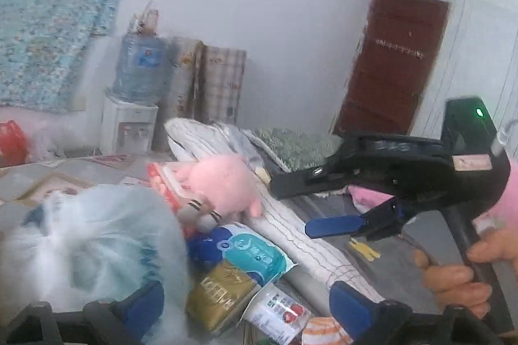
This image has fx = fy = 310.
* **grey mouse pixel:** not in view
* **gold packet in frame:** yes
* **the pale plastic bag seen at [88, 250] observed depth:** 23 centimetres
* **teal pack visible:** yes
